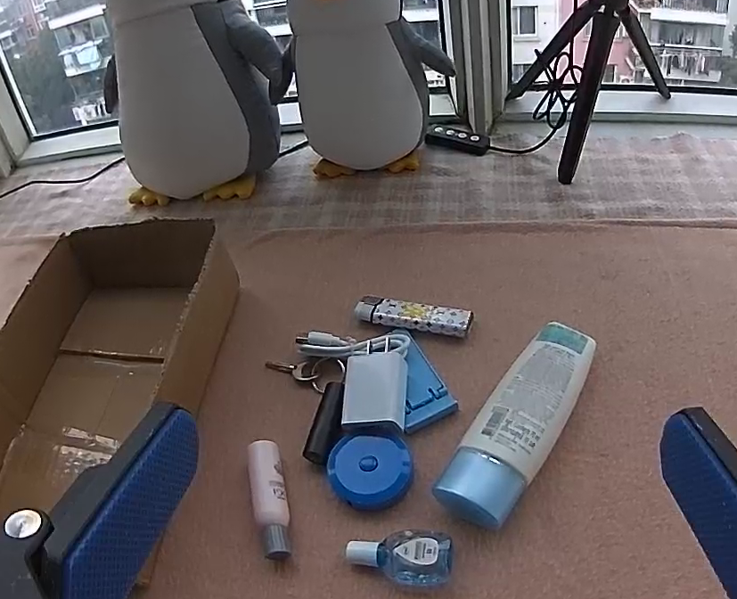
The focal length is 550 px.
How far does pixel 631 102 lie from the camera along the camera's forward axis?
52.7 centimetres

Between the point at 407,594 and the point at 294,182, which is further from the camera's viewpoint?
the point at 294,182

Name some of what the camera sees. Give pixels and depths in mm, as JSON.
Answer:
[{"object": "patterned lighter", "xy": [414, 316], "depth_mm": 378}, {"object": "round blue case", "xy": [368, 466], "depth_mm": 304}, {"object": "blue cap", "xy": [481, 488], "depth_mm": 266}, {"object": "empty open cardboard box", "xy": [211, 290], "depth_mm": 379}, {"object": "black cylinder", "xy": [323, 418], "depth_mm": 329}, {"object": "small pink tube", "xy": [269, 495], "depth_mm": 295}]

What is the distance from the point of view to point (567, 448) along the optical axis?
0.300 meters

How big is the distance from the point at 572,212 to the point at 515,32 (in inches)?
8.60

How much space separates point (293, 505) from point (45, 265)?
28.7cm

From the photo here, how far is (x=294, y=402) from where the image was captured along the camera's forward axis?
1.176 feet

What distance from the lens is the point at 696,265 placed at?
37.4 cm

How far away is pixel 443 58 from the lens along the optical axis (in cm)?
45.7

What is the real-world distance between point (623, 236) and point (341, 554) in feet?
1.050

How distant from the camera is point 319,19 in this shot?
1.415 feet

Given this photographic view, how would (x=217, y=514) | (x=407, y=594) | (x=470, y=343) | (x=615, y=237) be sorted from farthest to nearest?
(x=615, y=237) > (x=470, y=343) > (x=217, y=514) > (x=407, y=594)

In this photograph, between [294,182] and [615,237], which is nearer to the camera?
[615,237]

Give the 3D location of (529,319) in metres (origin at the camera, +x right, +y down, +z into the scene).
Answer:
(0.112, 0.015, 0.372)

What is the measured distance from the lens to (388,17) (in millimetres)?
432

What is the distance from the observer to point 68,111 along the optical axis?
68.4cm

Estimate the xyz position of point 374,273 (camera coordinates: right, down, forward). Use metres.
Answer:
(0.005, -0.020, 0.429)

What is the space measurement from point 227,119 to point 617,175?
376mm
